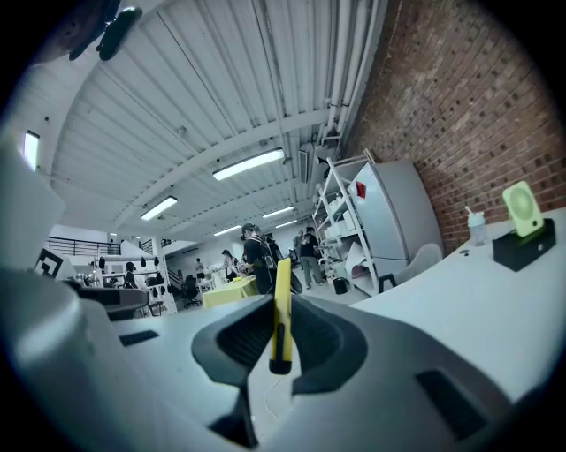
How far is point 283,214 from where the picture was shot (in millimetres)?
4771

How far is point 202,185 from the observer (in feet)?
8.892

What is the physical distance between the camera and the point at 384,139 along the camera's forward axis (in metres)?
1.223

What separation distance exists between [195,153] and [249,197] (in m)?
2.143

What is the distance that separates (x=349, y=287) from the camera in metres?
2.317

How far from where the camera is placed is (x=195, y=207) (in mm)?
3514

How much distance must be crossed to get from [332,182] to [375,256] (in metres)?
1.286

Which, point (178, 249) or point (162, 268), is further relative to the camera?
point (178, 249)

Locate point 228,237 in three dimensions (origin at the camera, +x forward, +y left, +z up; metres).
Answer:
(4.545, 1.961, -0.283)

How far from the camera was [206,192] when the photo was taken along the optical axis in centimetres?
299.3

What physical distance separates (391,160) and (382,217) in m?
0.907

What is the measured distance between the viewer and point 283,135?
207.7 cm

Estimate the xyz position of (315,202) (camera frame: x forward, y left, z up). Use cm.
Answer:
(358.7, -85.6, 75.2)

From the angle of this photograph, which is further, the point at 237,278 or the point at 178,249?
the point at 178,249

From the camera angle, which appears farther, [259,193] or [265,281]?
[259,193]

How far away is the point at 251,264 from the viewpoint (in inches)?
65.44

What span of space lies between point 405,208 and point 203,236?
5.210 m
